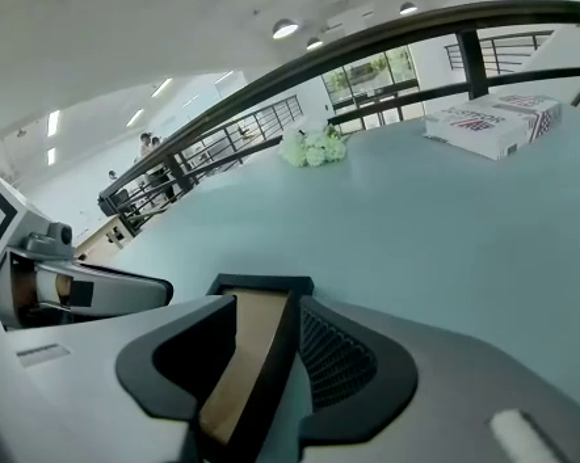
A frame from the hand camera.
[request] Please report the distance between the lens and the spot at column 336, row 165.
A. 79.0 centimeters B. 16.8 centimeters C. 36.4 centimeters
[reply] C.
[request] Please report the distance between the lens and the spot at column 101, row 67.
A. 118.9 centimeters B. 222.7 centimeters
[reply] A.
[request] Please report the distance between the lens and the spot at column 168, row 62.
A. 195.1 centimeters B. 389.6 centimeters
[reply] A.
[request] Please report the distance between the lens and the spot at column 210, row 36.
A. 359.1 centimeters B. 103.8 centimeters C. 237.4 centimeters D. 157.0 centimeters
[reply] C.
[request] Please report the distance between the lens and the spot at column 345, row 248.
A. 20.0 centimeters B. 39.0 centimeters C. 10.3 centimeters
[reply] A.
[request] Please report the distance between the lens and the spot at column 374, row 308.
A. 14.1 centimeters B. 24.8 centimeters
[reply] A.
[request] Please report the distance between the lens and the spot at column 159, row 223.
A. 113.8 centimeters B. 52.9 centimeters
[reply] B.
